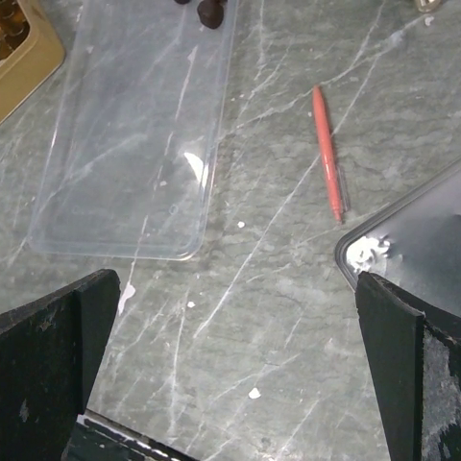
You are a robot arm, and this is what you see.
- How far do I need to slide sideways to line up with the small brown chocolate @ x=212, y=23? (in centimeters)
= left: 4.4
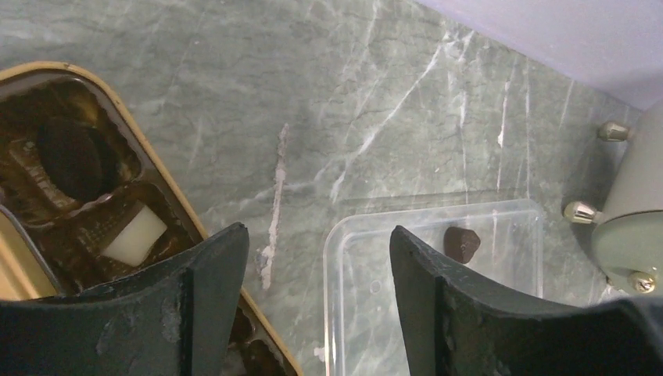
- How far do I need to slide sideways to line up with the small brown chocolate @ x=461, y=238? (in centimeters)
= right: 11.5
